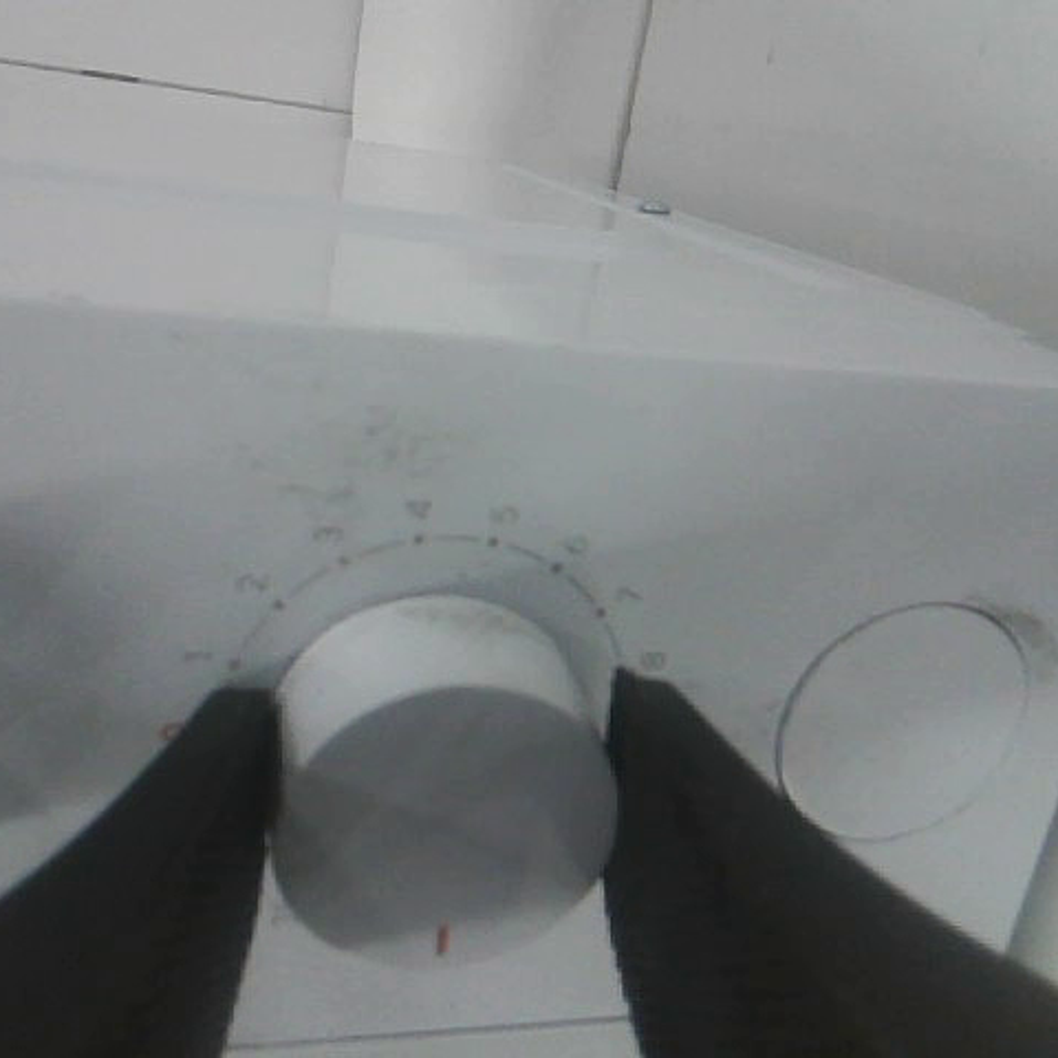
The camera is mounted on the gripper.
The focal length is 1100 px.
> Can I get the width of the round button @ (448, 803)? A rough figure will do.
Approximately 3 cm.
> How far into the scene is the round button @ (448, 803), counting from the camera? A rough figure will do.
The round button @ (448, 803) sits about 11 cm away.
